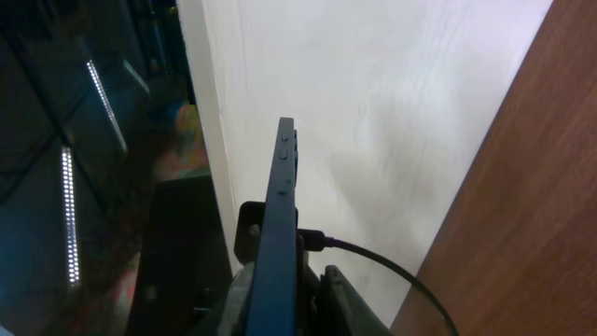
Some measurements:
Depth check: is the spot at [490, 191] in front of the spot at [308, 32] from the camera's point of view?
nope

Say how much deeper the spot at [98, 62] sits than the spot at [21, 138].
approximately 40.1 cm

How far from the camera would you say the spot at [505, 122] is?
approximately 39.9 cm

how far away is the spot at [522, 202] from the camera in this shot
approximately 38.6 cm

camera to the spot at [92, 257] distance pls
approximately 251.8 cm

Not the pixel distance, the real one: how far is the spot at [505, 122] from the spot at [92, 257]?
approximately 301.4 cm

